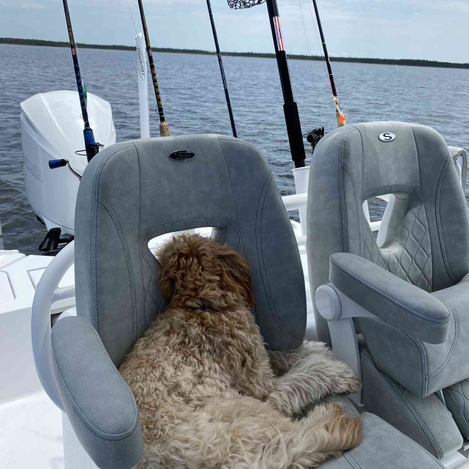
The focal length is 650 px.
Determine whether the seat backrest @ column 170, row 206 is narrower than 3 ft.
A. Yes
B. No
A
How far is the white outboard motor from where the picture was taken?
A. 12 ft
B. 6 ft
C. 3 ft
A
Before I pick it up, is the seat armrest @ column 390, row 297 wider than 0.62 ft?
A. No
B. Yes
A
